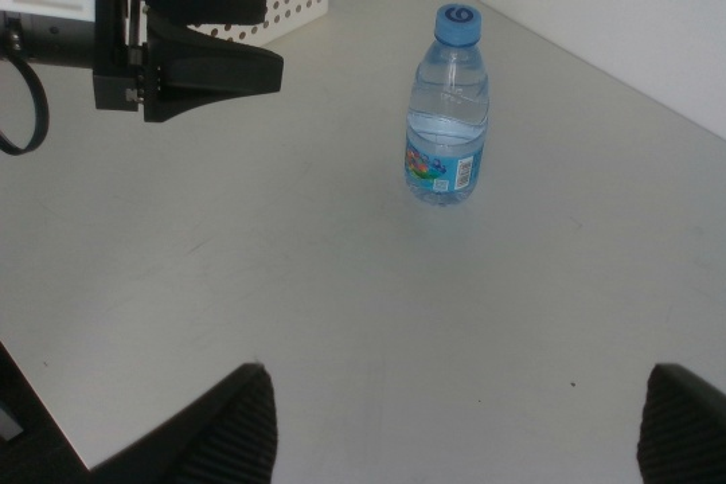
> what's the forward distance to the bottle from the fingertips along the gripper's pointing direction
35.0 cm forward.
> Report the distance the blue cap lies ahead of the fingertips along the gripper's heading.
Something like 34.4 cm.
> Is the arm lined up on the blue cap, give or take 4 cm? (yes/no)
no
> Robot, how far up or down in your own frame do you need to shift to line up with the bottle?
Target offset 1.3 cm up.
